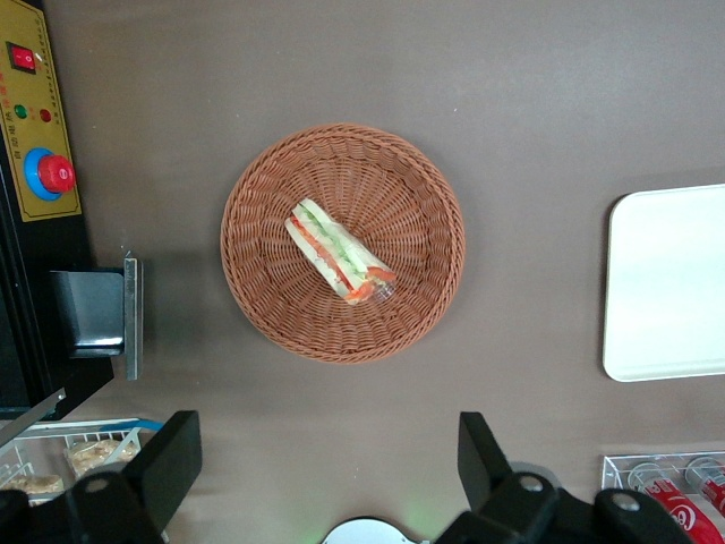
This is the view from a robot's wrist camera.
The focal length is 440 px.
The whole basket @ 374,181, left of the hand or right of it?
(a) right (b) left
(a)
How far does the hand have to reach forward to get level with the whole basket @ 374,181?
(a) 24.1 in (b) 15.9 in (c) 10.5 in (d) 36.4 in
(b)
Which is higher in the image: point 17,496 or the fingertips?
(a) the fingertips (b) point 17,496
(a)
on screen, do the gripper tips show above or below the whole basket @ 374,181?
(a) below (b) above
(a)
